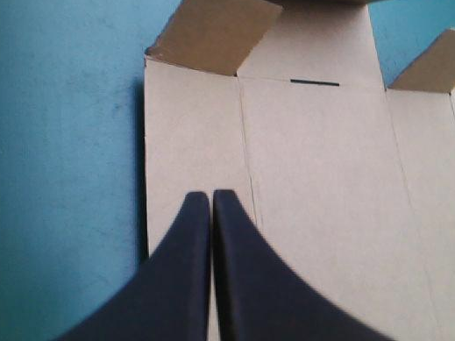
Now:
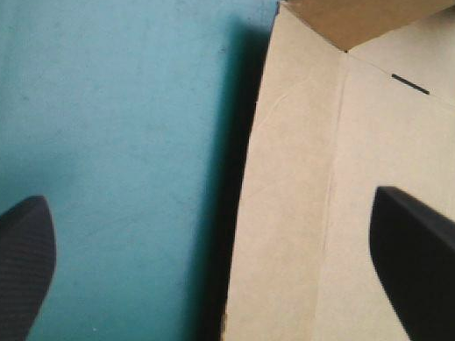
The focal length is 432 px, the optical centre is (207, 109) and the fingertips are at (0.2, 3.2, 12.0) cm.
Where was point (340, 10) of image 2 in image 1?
[196, 47]
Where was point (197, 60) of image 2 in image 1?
[95, 121]
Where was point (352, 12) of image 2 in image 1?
[207, 45]
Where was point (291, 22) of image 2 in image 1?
[163, 69]
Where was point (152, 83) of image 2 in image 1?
[58, 149]
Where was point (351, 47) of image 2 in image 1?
[235, 71]
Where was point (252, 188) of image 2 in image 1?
[157, 205]
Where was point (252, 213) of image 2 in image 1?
[164, 225]
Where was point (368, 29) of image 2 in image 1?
[234, 52]
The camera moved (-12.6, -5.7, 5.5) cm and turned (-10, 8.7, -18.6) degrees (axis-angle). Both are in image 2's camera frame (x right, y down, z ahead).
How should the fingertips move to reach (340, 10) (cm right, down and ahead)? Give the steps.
Match in image 1: (196, 47)
Lens distortion: small
Corrected for the turn = (196, 47) rotated by (10, -8.7, 18.6) degrees = (163, -44)
Parallax in x = 163 - 340 = -177 px
Pixels from centre = 163 - 207 = -44 px
Depth = (focal length · move right - pixels from centre · move ahead) / parallax = (432 · (-12.6) - (-44) · 5.5) / (-177) = (-5443.2 - (-242)) / (-177) = -5201.2 / (-177) = 29.4 cm
Right of the camera = (x - centre x) · depth / focal length = (340 - 207) · 29.4 / 432 = 9.1 cm
Down from the camera = (y - centre y) · depth / focal length = (10 - 109) · 29.4 / 432 = -6.7 cm
From the fingertips = (right, down, depth) - fingertips = (9.1, -6.7, 29.4) - (0.2, 3.2, 12.0) = (8.9, -9.9, 17.4) cm
Between the fingers? no
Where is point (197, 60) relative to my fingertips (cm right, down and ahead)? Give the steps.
Match in image 1: (95, 121)
Lens distortion: small
Corrected for the turn = (95, 121) rotated by (10, -8.7, 18.6) degrees = (35, -5)
Parallax in x = 35 - 197 = -162 px
Pixels from centre = 35 - 207 = -172 px
Depth = (focal length · move right - pixels from centre · move ahead) / parallax = (432 · (-12.6) - (-172) · 5.5) / (-162) = (-5443.2 - (-946)) / (-162) = -4497.2 / (-162) = 27.8 cm
Right of the camera = (x - centre x) · depth / focal length = (197 - 207) · 27.8 / 432 = -0.6 cm
Down from the camera = (y - centre y) · depth / focal length = (60 - 109) · 27.8 / 432 = -3.2 cm
From the fingertips = (right, down, depth) - fingertips = (-0.6, -3.2, 27.8) - (0.2, 3.2, 12.0) = (-0.8, -6.4, 15.8) cm
Between the fingers? no
